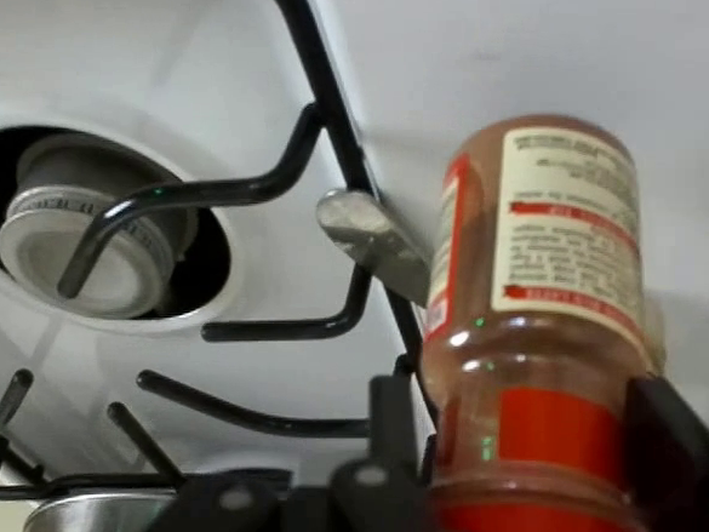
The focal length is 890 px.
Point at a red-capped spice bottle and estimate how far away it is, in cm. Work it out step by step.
Position in the image: (536, 353)
Opposite edges: (423, 373), (651, 370)
Size in pixels = √((651 − 423)² + (373 − 370)²) = 228 px
True size ≈ 4.2 cm
Depth = focal length × true size / size in pixels = 890 × 4.2 / 228 = 16.4 cm
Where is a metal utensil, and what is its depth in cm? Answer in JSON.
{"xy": [359, 226], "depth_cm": 25.5}
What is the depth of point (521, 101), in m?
0.21
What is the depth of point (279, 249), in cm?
30.7
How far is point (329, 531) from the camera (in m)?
0.12
